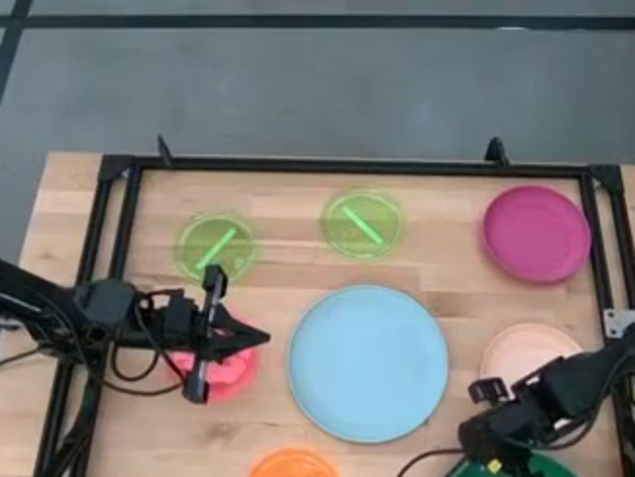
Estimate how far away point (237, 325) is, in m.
0.824
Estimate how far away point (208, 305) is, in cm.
83.2
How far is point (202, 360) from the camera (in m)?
0.817
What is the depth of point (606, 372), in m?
0.718
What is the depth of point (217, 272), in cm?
83.4
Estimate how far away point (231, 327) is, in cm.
82.2
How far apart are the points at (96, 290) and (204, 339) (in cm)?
14.6
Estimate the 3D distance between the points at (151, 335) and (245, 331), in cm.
12.2
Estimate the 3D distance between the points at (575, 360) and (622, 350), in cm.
5.3
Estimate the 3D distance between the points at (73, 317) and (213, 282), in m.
0.189
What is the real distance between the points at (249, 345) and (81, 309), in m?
0.228
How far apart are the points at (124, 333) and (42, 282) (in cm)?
13.0
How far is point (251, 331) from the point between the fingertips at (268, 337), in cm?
2.5
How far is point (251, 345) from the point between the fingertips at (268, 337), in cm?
2.6
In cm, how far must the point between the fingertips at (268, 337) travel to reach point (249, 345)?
2.8
